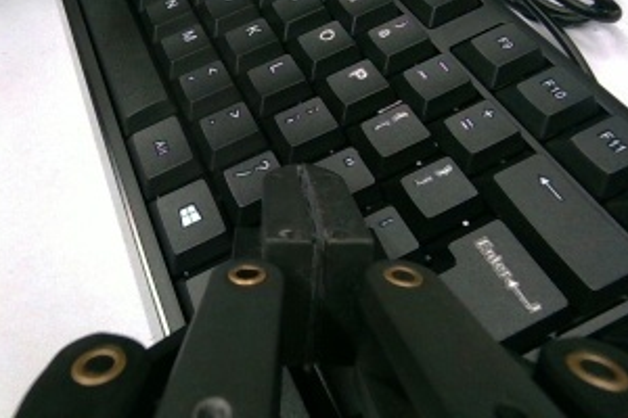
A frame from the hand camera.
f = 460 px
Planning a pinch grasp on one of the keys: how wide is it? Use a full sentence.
The width across one of the keys works out to 1.7 cm.
